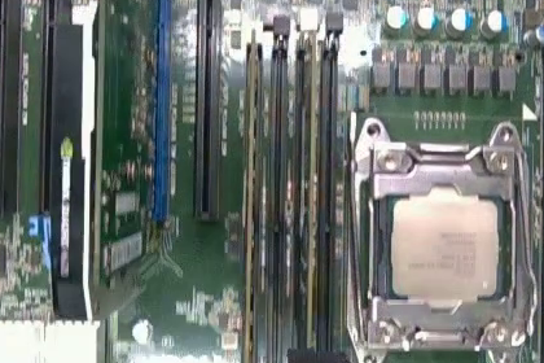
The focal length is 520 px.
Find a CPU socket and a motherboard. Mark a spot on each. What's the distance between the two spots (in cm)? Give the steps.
CPU socket: pixel (439, 267), depth ≈ 20.5 cm
Motherboard: pixel (204, 134), depth ≈ 20.7 cm
Gap in the image plane ≈ 10.9 cm
Depth gap = 20.7 − 20.5 = 0.2 cm
Total distance = √(gap in the image plane² + depth gap²) = √(10.9² + 0.2²) = 10.9 cm
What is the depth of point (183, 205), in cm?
21.0
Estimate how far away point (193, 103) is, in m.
0.210
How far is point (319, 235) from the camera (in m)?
0.209
